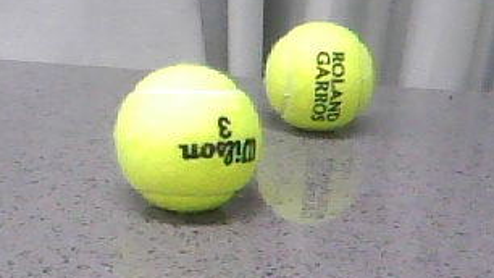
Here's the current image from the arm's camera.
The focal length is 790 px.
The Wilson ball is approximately 6.4 cm in width.
